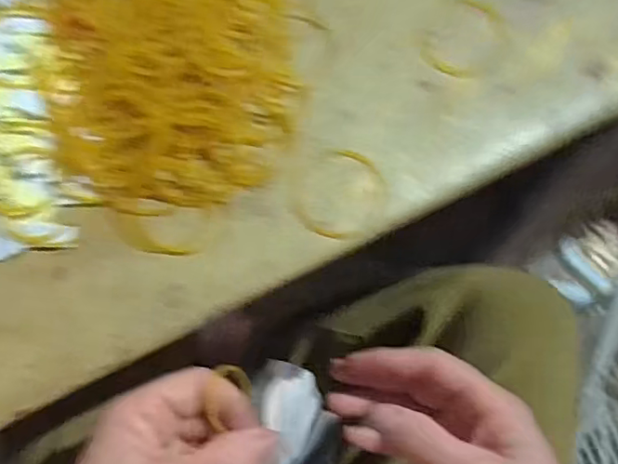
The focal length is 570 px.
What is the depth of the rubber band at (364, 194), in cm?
30.0
